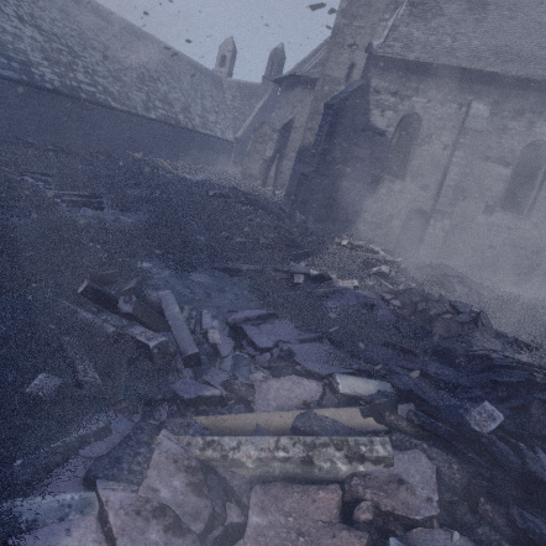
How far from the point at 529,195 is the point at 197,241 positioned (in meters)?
13.2

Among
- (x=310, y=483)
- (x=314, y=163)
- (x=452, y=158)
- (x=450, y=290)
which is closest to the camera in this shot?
(x=310, y=483)

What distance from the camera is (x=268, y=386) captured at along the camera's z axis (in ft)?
12.4

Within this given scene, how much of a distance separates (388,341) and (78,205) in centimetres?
796

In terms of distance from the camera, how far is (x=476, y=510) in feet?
9.29

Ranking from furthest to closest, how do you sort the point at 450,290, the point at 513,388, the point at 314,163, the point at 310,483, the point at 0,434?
the point at 314,163 > the point at 450,290 > the point at 513,388 > the point at 310,483 > the point at 0,434

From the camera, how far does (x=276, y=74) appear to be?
125 ft

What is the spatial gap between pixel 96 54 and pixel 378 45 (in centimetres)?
1575

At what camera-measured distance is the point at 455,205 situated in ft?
47.7

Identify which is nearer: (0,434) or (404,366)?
(0,434)

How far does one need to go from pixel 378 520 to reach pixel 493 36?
17682 mm

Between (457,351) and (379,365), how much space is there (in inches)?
67.1

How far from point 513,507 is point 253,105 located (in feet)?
129

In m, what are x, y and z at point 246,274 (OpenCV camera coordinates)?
(-0.55, 0.01, 7.65)

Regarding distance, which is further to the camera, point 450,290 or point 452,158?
point 452,158

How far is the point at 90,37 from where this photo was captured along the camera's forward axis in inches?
845

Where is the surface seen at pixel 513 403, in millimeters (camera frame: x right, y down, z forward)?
(2547, 1377, 4598)

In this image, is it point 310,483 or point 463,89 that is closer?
point 310,483

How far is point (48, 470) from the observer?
2.58 m

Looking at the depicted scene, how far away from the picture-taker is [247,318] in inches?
215

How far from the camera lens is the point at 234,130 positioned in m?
35.5

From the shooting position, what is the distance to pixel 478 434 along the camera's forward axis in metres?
3.48

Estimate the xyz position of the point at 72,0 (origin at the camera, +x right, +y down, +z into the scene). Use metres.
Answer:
(-12.10, -16.40, 21.78)
